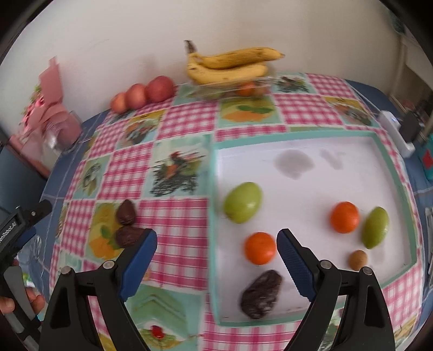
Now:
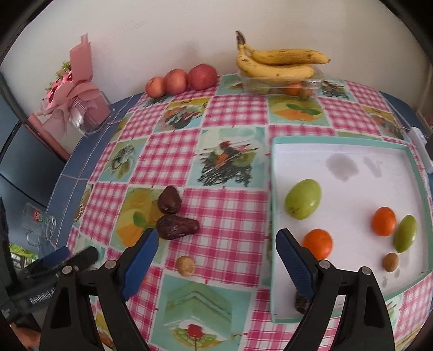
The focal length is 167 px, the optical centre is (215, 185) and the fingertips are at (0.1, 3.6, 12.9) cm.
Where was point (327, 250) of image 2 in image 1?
[269, 253]
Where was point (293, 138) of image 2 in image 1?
[237, 141]
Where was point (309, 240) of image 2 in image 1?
[248, 244]
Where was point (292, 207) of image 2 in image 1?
[227, 212]
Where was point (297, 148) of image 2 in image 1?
[242, 151]
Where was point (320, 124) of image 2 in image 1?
[270, 122]
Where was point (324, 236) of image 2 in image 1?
[263, 239]
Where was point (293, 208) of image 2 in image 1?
[228, 213]
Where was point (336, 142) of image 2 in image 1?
[286, 139]
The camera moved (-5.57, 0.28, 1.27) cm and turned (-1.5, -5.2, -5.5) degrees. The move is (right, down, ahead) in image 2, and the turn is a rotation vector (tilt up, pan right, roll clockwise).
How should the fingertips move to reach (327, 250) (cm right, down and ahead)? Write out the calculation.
Match in image 1: (269, 253)
Lens distortion: too large to triangulate
Depth ~ 13.4 cm
Right of the camera ~ 11.6 cm
Down from the camera ~ 6.7 cm
From the fingertips = (right, down, depth) - fingertips = (11.6, 6.7, 13.4) - (0.1, 3.6, 12.9) = (11.5, 3.1, 0.5) cm
Would closing now pinch that exact spot? no
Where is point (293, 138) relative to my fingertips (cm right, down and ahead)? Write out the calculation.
Match in image 1: (237, 141)
Lens distortion: too large to triangulate
Depth ~ 21.4 cm
Right of the camera ~ 11.2 cm
Down from the camera ~ -6.7 cm
From the fingertips = (right, down, depth) - fingertips = (11.2, -6.7, 21.4) - (0.1, 3.6, 12.9) = (11.1, -10.3, 8.5) cm
Would closing now pinch that exact spot? no
